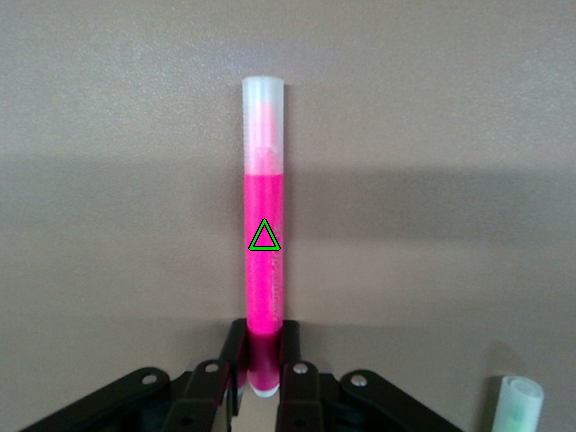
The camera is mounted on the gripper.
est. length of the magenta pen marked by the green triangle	127 mm
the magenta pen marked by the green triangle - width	14 mm
